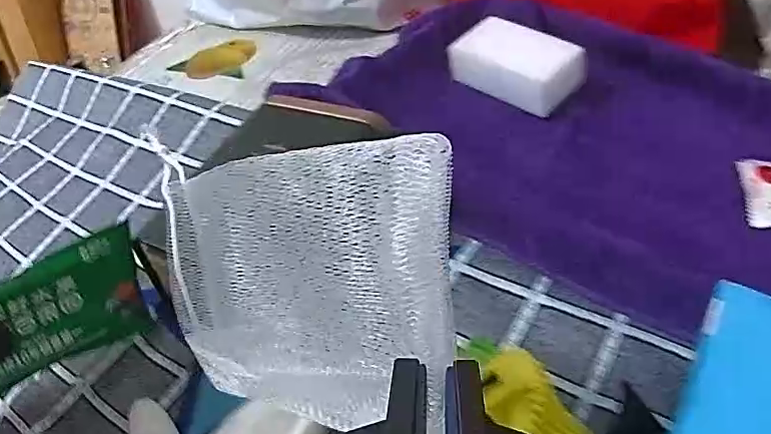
- After trading the spots of the green packet at [79, 300] and the white block at [519, 64], which way would the green packet at [79, 300] have moved in the picture, left or right?
= right
- If the photo were mistakenly rotated 180 degrees and then flipped top-to-bottom, which side of centre would the white block at [519, 64] be on, left or right?
= left
- If the two objects were slid sideways until they lined up along the camera's line of sight, which would block the other from view, the white block at [519, 64] or the green packet at [79, 300]?
= the green packet
- A shout from the camera bounces off each object. Which of the green packet at [79, 300] or the white block at [519, 64] sends its echo back slower?
= the white block
- With y pointing up, when moving the mouse from the white block at [519, 64] to the green packet at [79, 300], is the vertical offset positive or negative?
= negative
- With y growing downward, would a filter keeping objects whose y is greater than the y of the white block at [519, 64] keep the green packet at [79, 300]?
= yes
